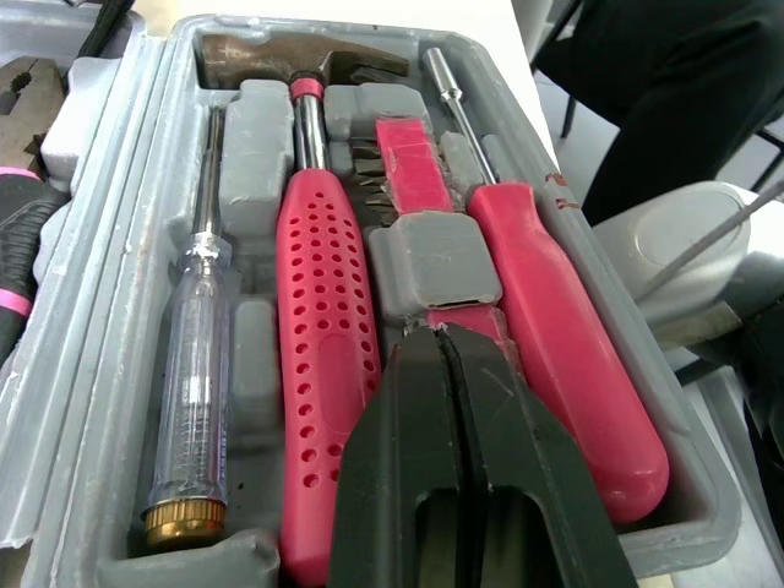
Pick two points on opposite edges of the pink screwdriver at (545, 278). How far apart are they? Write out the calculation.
Physical size ≈ 1.9 cm
Edge pixels: (500, 301), (571, 265)
Size in pixels = √((571 − 500)² + (301 − 265)²) = 80 px
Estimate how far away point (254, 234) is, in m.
0.124
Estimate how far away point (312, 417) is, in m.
0.087
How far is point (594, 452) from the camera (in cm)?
8.4
